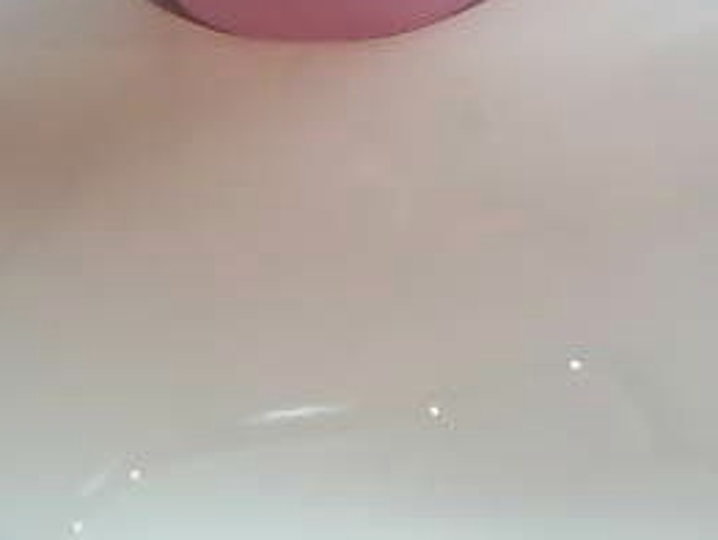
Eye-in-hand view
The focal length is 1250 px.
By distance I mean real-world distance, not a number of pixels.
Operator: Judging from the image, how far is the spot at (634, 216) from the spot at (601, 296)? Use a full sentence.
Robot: Between the spot at (634, 216) and the spot at (601, 296), the distance is 1.5 cm.
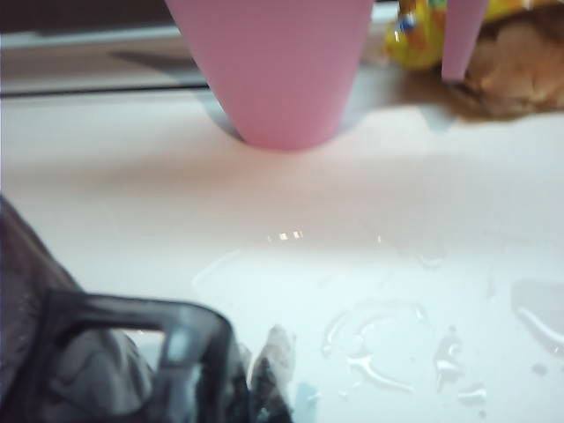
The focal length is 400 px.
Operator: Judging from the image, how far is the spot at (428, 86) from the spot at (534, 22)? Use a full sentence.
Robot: Between the spot at (428, 86) and the spot at (534, 22), the distance is 8.6 cm.
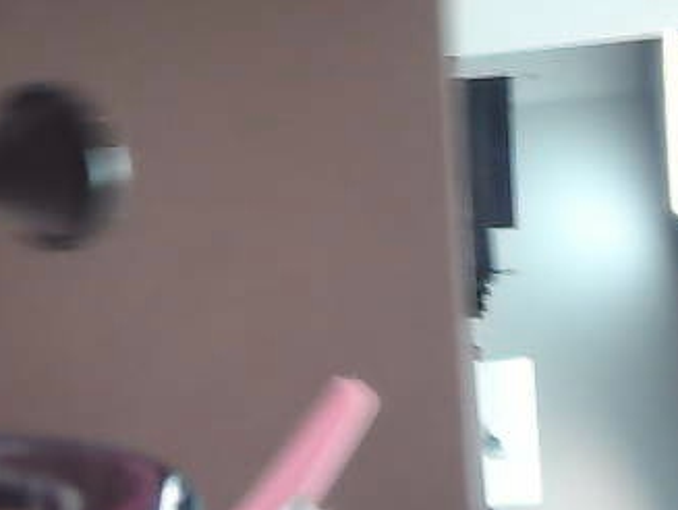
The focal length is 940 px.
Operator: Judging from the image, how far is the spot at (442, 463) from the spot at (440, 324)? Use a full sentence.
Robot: Between the spot at (442, 463) and the spot at (440, 324), the distance is 8.2 cm.
